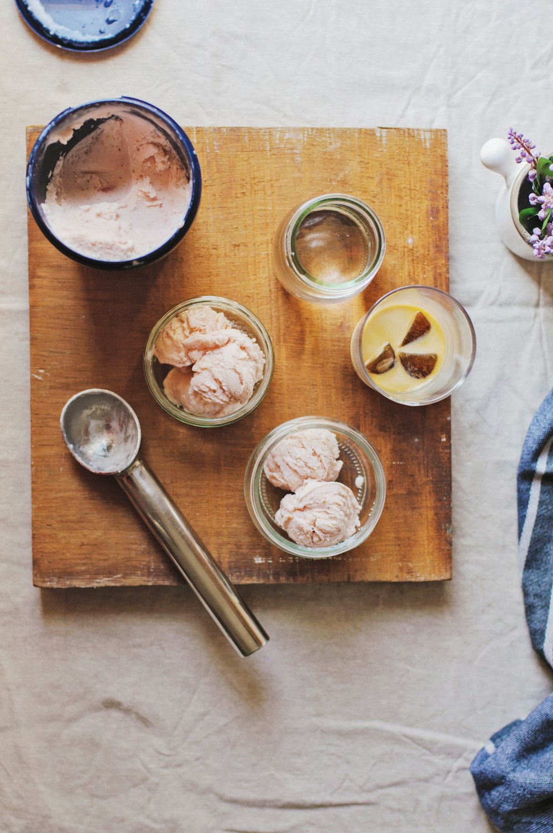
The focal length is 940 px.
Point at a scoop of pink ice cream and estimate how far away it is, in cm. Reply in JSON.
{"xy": [218, 377], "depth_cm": 55.5}
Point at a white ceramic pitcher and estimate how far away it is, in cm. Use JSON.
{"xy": [509, 196], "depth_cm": 61.4}
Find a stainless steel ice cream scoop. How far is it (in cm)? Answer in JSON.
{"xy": [118, 456], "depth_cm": 58.4}
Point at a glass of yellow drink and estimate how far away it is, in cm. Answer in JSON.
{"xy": [415, 345], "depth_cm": 58.6}
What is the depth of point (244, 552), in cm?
59.8
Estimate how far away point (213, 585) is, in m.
0.58
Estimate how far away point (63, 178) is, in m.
0.55
